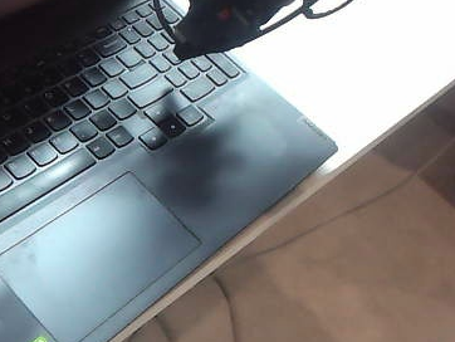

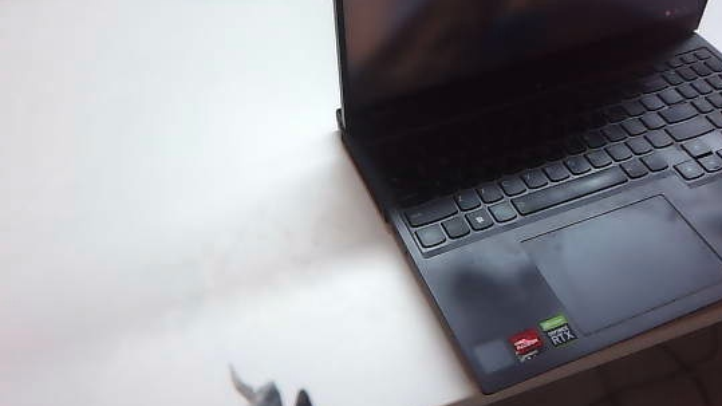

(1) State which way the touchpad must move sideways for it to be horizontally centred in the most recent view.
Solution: left
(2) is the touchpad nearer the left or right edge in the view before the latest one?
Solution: left
